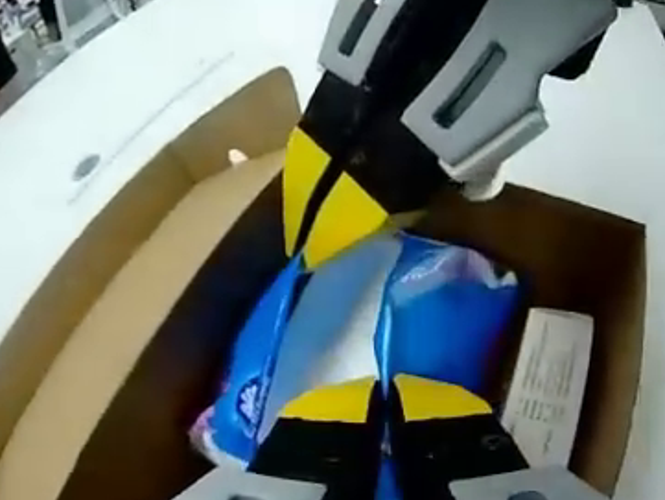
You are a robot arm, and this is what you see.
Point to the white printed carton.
(548, 371)

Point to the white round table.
(153, 71)

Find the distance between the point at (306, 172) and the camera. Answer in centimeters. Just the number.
12.7

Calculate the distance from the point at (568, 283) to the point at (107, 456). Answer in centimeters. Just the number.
20.4

